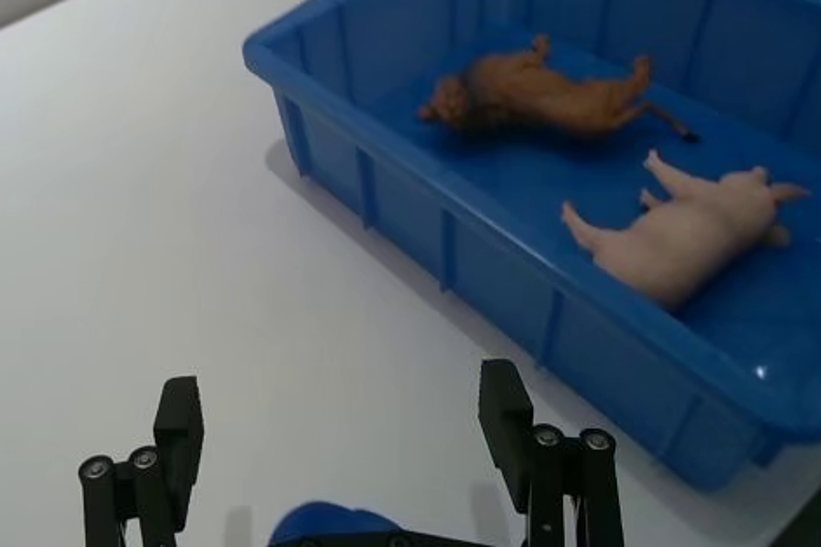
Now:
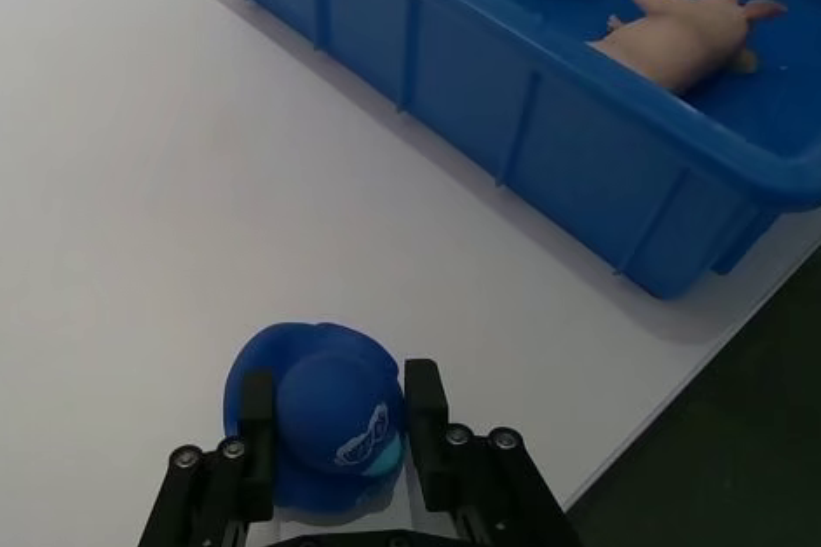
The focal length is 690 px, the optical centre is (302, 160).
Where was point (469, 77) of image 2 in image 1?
[502, 276]
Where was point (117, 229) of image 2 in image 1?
hidden
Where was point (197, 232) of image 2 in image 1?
[259, 413]
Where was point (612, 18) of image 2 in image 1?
[644, 192]
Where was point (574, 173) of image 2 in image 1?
[604, 370]
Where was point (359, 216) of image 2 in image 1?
[408, 398]
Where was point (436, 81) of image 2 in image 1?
[474, 272]
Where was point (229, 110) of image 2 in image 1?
[287, 288]
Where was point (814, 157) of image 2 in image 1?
[819, 392]
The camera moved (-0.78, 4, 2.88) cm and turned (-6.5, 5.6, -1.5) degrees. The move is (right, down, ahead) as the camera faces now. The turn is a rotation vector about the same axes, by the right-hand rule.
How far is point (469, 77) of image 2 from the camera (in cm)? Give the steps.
Same point in image 1: (502, 276)
Lens distortion: small
Corrected for the turn = (502, 276) rotated by (6.5, -5.6, 1.5) degrees = (427, 199)
Disparity in y = 199 - 77 = 122 px
Pixels from centre = 199 - 160 = 39 px
Depth = (focal length * move down - pixels from centre * move ahead) / disparity = (690 * 4 - 39 * 2.88) / 122 = (2760 - 112.32) / 122 = 2647.68 / 122 = 21.7 cm
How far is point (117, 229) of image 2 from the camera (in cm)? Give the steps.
Same point in image 1: hidden, so can't triangulate
Depth by eye ~ 23.3 cm
